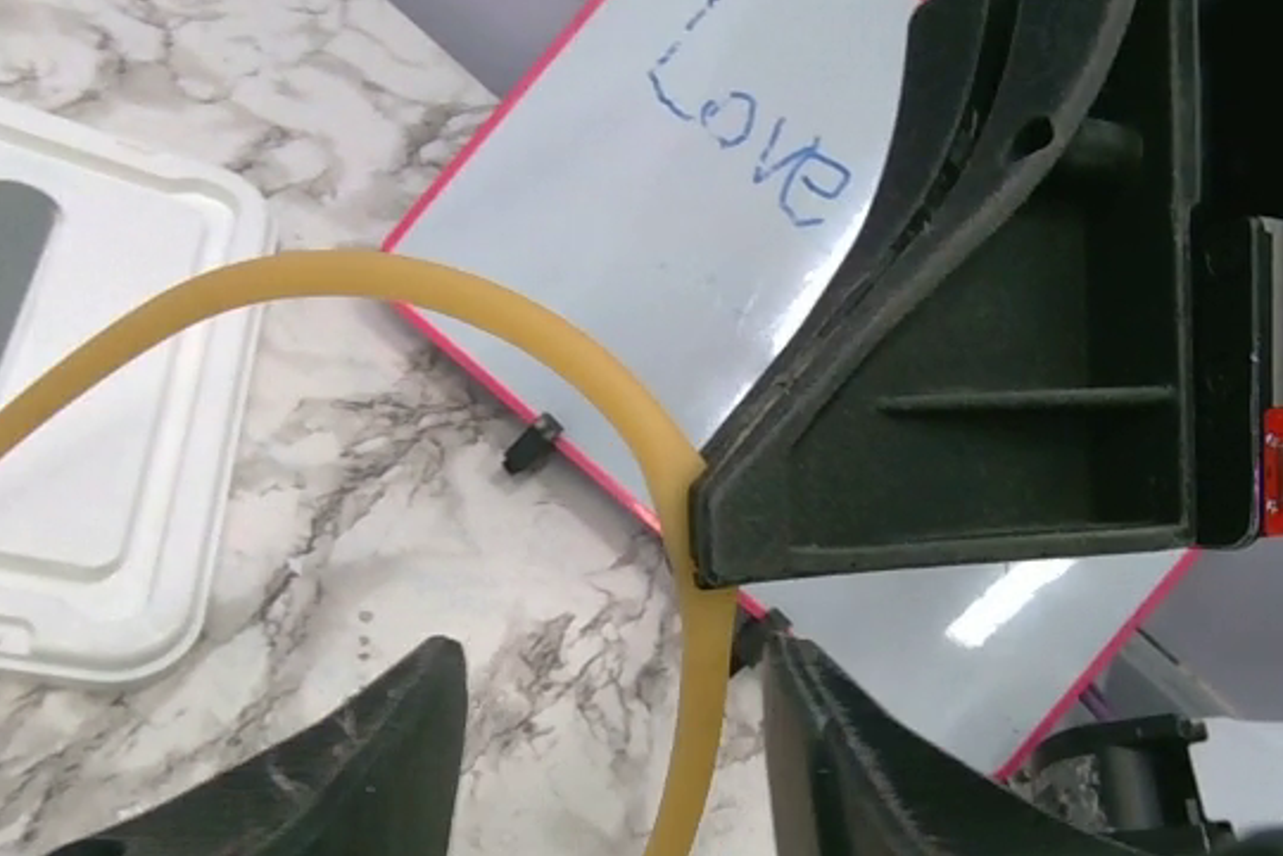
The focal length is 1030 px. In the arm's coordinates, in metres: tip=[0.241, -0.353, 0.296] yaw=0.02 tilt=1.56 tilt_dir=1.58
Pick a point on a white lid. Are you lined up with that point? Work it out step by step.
White lid: at (27, 571)
Going straight down, the gripper lands at: (619, 660)
Offset right in the image ≈ -0.120 m
Offset up in the image ≈ 0.150 m
Image right, in the arm's axes = (cos(yaw), sin(yaw)) = (cos(0.02), sin(0.02)) = (1.000, 0.020)
Image up, in the arm's axes = (-sin(yaw), cos(yaw)) = (-0.020, 1.000)
Move = offset right * image right + offset up * image up = -0.120 * (1.000, 0.020) + 0.150 * (-0.020, 1.000) = (-0.123, 0.148) m
New position = tip + move = (0.241, -0.353) + (-0.123, 0.148) = (0.118, -0.205) m
Distance to move = sqrt((-0.123)^2 + 0.148^2) = 0.192 m
Lined up (within 0.02 m)? 0.192 >= 0.02, so no
